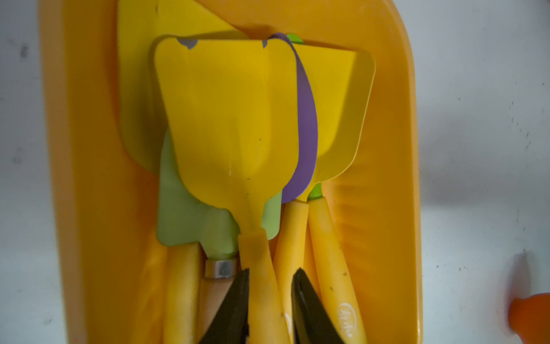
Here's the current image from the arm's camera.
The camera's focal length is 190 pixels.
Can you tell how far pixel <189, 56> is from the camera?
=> 9.0 cm
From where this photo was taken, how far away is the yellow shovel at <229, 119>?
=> 10.0 cm
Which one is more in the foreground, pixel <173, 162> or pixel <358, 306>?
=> pixel <173, 162>
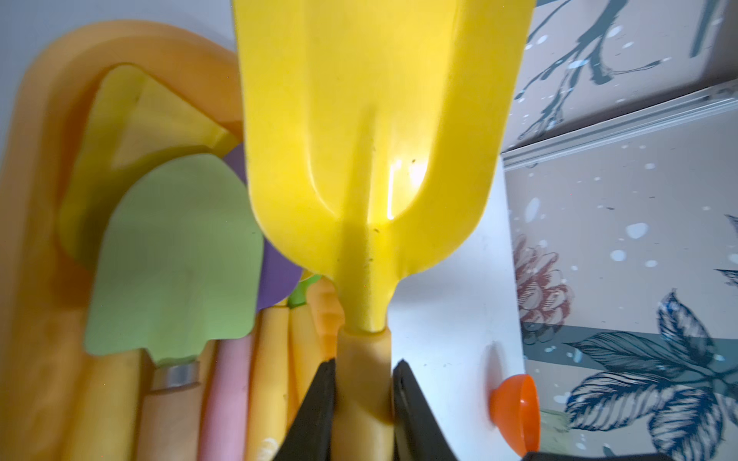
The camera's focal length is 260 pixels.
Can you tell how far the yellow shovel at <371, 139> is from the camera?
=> 8.7 cm
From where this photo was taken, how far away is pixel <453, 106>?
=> 8.8 cm
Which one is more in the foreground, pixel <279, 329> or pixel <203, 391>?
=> pixel <203, 391>
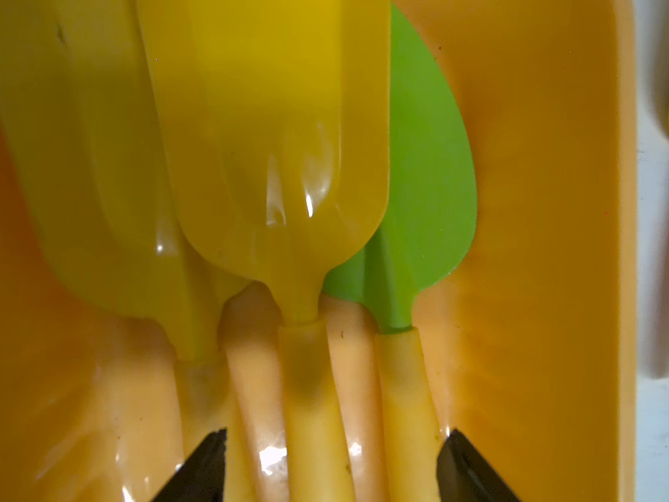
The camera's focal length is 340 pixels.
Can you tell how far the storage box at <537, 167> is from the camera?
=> 10.2 cm
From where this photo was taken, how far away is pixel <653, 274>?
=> 16.5 cm
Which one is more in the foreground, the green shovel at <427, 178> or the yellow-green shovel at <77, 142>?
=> the yellow-green shovel
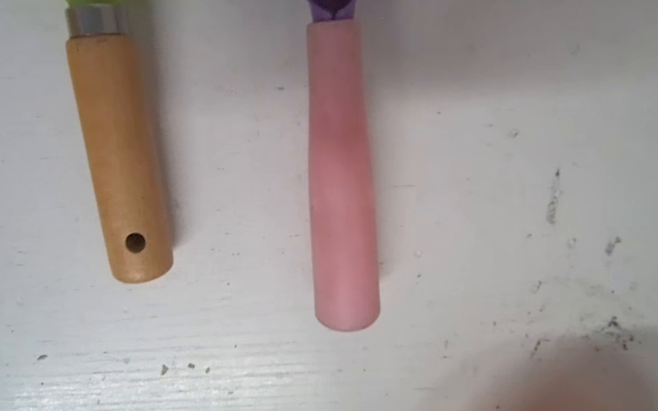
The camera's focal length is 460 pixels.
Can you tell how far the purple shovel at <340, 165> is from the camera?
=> 15.4 cm
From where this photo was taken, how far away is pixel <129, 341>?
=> 18.4 cm
